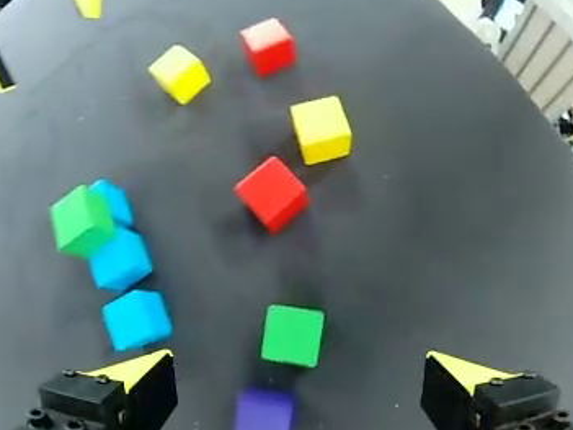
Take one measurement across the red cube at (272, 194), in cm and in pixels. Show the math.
Actual span ≈ 3.2 cm
Endpoints: (253, 211), (295, 175)
Span in pixels = √((295 − 253)² + (211 − 175)²) = 55 px
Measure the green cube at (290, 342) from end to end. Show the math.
Actual span ≈ 3.2 cm
Endpoints: (287, 364), (297, 307)
Span in pixels = √((297 − 287)² + (364 − 307)²) = 58 px
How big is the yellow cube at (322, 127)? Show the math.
Actual span ≈ 3.9 cm
Endpoints: (315, 101), (331, 159)
Span in pixels = √((331 − 315)² + (159 − 101)²) = 60 px
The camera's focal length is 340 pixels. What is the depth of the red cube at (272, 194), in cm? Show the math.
Distance from the camera = focal length × actual span / span in pixels = 340 × 3.2 / 55 = 19.8 cm
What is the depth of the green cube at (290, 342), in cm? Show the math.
Distance from the camera = focal length × actual span / span in pixels = 340 × 3.2 / 58 = 18.8 cm
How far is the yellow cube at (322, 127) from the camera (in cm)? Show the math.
Distance from the camera = focal length × actual span / span in pixels = 340 × 3.9 / 60 = 22.1 cm
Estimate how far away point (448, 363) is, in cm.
9.2
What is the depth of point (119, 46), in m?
0.28
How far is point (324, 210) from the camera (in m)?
0.22
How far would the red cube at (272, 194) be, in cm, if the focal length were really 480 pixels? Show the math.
Distance from the camera = focal length × actual span / span in pixels = 480 × 3.2 / 55 = 27.9 cm
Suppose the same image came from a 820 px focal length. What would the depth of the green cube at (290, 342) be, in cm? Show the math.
Distance from the camera = focal length × actual span / span in pixels = 820 × 3.2 / 58 = 45.2 cm
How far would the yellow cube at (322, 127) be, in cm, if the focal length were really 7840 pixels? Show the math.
Distance from the camera = focal length × actual span / span in pixels = 7840 × 3.9 / 60 = 509.6 cm
